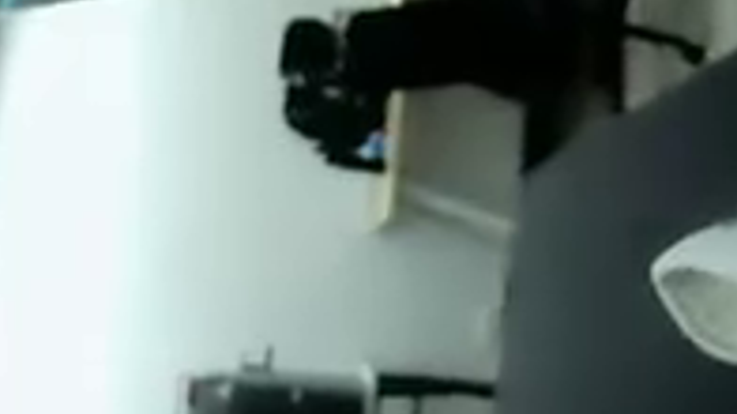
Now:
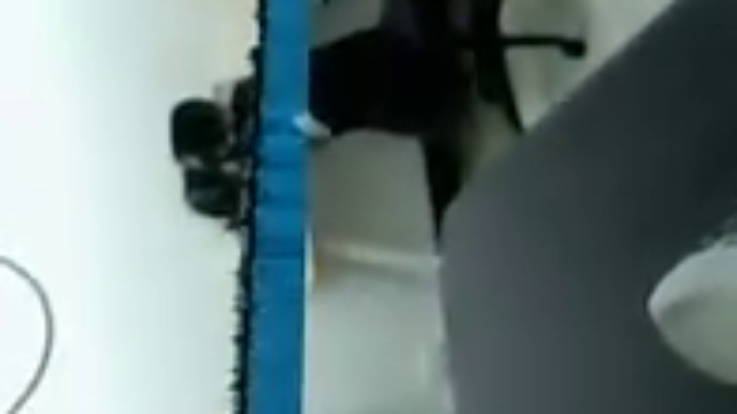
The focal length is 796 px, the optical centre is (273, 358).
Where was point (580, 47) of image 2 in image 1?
[700, 52]
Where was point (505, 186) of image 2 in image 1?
[583, 161]
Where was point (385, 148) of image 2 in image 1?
[489, 108]
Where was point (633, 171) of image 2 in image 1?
[705, 175]
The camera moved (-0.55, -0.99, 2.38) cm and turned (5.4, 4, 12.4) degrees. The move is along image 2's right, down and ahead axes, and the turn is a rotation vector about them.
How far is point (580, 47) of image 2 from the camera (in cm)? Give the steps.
In image 1: (700, 52)
Lens distortion: too large to triangulate
Estimated depth ≈ 192.0 cm
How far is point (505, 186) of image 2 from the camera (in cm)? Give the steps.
In image 1: (583, 161)
Lens distortion: too large to triangulate
Estimated depth ≈ 64.6 cm
